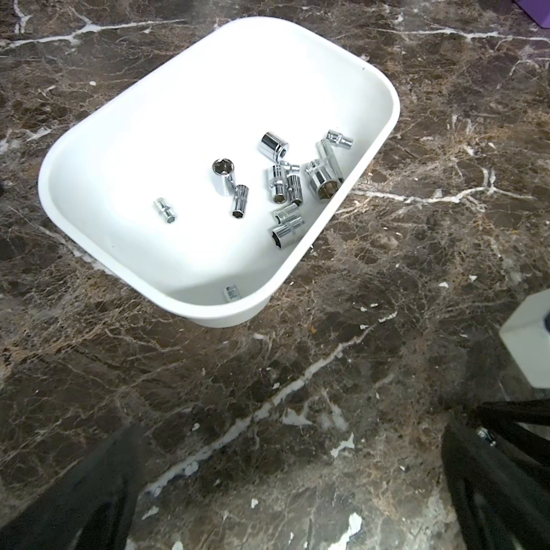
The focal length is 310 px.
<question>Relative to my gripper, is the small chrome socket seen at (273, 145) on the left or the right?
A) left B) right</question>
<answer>A</answer>
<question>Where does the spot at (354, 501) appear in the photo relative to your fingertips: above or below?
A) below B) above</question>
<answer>A</answer>
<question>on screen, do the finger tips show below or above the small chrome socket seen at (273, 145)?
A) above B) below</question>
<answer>B</answer>
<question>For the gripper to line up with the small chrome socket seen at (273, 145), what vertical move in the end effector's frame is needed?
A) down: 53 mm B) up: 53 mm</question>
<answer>B</answer>
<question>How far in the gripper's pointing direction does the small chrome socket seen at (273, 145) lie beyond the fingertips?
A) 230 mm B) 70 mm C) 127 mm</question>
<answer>A</answer>
